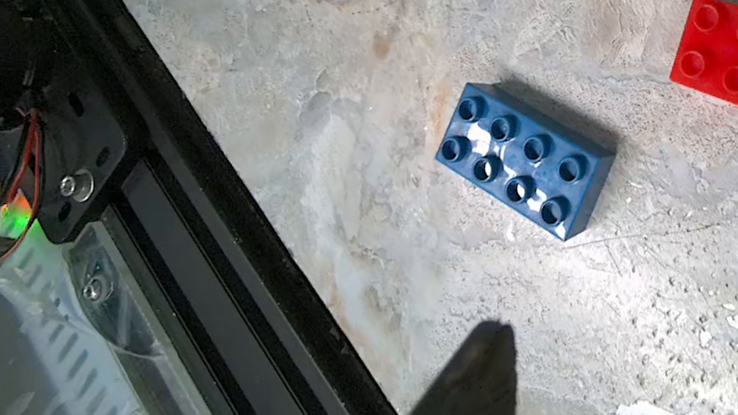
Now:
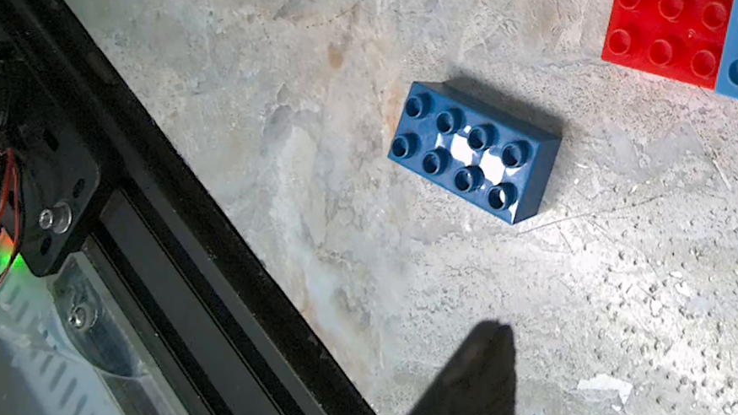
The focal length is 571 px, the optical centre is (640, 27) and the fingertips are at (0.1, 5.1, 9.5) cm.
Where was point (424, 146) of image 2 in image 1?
[475, 151]
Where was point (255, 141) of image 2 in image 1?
[290, 125]
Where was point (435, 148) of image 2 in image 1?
[486, 154]
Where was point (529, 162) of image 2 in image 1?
[585, 178]
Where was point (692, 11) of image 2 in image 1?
out of view
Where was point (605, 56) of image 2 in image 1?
[673, 76]
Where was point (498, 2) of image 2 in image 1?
[557, 7]
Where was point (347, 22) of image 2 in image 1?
[395, 12]
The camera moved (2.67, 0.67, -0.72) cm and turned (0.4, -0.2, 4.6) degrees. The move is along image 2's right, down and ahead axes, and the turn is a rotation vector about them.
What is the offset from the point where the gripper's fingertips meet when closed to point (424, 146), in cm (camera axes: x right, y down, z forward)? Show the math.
Match in image 1: (475, 151)
Lens distortion: small
Corrected for the turn = (475, 151) rotated by (-0.4, 0.2, -4.6) degrees = (488, 168)
Shift in x = 488 - 424 = 64 px
Pixels from centre = 488 - 640 = -152 px
Depth = (focal length · move right - pixels from centre · move ahead) / shift = (571 · 2.67 - (-152) · (-0.72)) / 64 = (1524.57 - 109.44) / 64 = 1415.13 / 64 = 22.1 cm
Right of the camera ≈ -8.4 cm
Down from the camera ≈ 4.3 cm
From the fingertips = (right, down, depth) - fingertips = (-8.4, 4.3, 22.1) - (0.1, 5.1, 9.5) = (-8.5, -0.8, 12.6) cm
Would the fingertips close on that exact spot? no
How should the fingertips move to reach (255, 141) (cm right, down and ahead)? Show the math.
Match in image 1: (290, 125)
Lens distortion: small
Corrected for the turn = (290, 125) rotated by (-0.4, 0.2, -4.6) degrees = (301, 157)
Shift in x = 301 - 255 = 46 px
Pixels from centre = 301 - 640 = -339 px
Depth = (focal length · move right - pixels from centre · move ahead) / shift = (571 · 2.67 - (-339) · (-0.72)) / 46 = (1524.57 - 244.08) / 46 = 1280.49 / 46 = 27.8 cm
Right of the camera ≈ -18.8 cm
Down from the camera ≈ 5.2 cm
From the fingertips = (right, down, depth) - fingertips = (-18.8, 5.2, 27.8) - (0.1, 5.1, 9.5) = (-18.9, 0.1, 18.3) cm
Would the fingertips close on that exact spot? no
